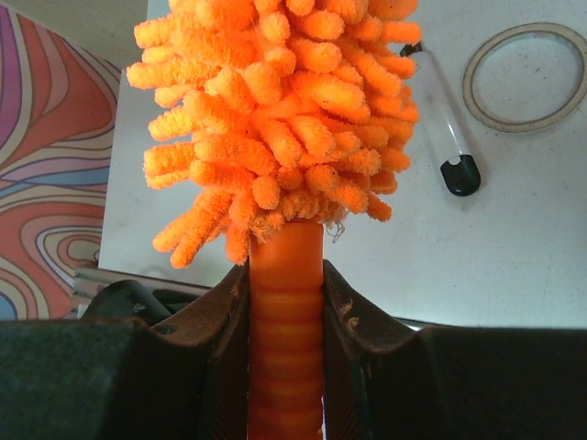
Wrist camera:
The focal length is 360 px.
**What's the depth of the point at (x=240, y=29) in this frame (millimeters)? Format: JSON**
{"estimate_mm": 98}

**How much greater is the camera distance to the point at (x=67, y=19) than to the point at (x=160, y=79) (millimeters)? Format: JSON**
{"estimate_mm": 387}

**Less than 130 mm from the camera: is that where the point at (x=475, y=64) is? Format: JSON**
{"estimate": false}

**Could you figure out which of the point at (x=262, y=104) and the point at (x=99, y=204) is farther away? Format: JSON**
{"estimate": "point at (x=99, y=204)"}

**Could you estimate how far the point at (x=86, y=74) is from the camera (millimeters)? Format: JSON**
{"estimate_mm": 629}

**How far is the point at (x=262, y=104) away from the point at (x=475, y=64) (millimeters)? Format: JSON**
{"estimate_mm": 299}

